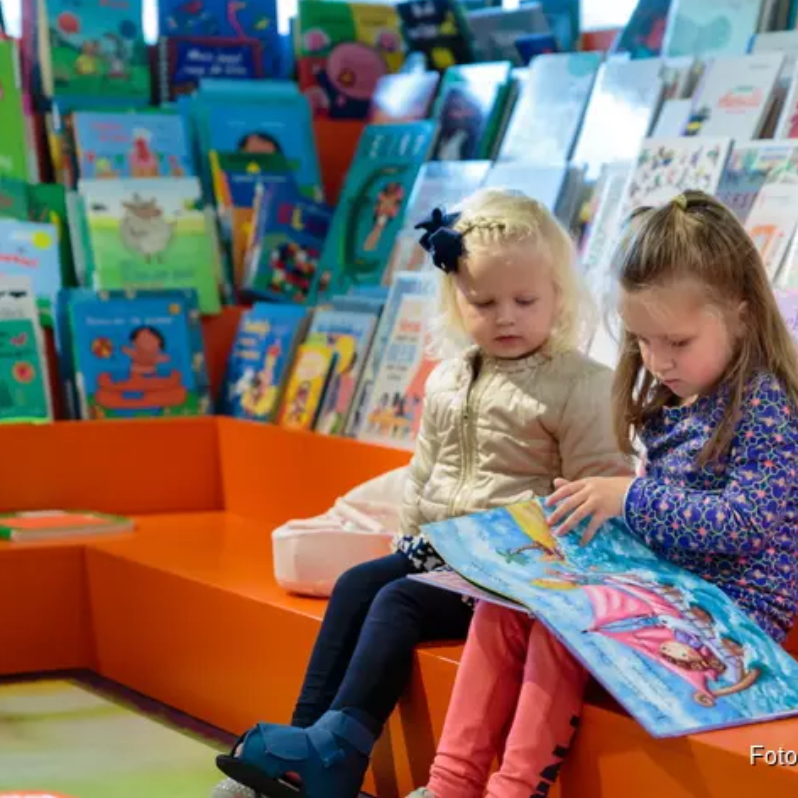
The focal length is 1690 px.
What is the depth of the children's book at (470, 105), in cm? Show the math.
Endpoints: (479, 63), (458, 161)
Real size ≈ 29.0 cm
Apparent size = √((479 - 458)² + (161 - 63)²) = 100 px
Depth = focal length · real size / apparent size = 1690 · 29.0 / 100 = 490.1 cm
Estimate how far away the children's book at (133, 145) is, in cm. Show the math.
Endpoints: (74, 145), (190, 142)
Real size ≈ 35.1 cm
Apparent size = √((190 - 74)² + (145 - 142)²) = 116 px
Depth = focal length · real size / apparent size = 1690 · 35.1 / 116 = 511.4 cm
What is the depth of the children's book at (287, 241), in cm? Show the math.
Endpoints: (291, 181), (272, 301)
Real size ≈ 36.7 cm
Apparent size = √((291 - 272)² + (301 - 181)²) = 121 px
Depth = focal length · real size / apparent size = 1690 · 36.7 / 121 = 512.6 cm
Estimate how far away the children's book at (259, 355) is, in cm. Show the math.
Endpoints: (280, 303), (241, 419)
Real size ≈ 34.7 cm
Apparent size = √((280 - 241)² + (419 - 303)²) = 122 px
Depth = focal length · real size / apparent size = 1690 · 34.7 / 122 = 480.7 cm
